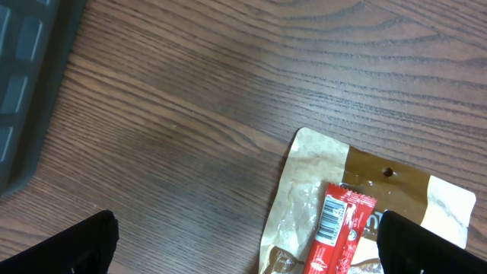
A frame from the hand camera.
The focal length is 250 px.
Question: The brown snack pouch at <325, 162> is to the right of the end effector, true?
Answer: Yes.

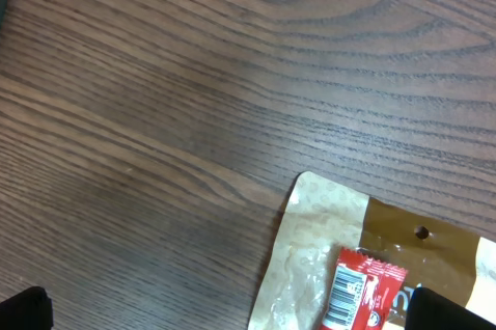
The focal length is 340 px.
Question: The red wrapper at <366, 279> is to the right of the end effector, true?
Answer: Yes.

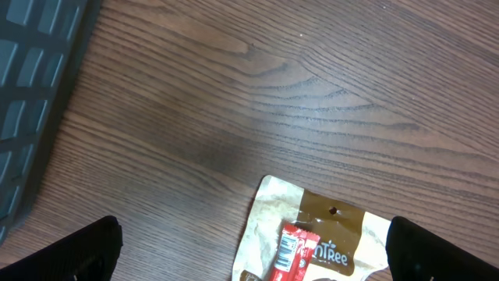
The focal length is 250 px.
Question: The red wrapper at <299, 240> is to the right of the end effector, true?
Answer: Yes.

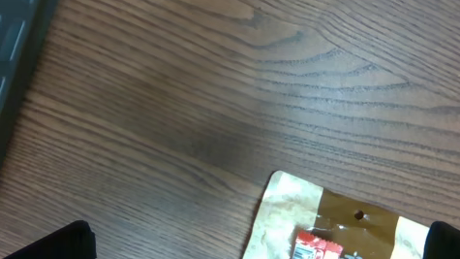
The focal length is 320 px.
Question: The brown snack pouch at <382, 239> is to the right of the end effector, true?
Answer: Yes.

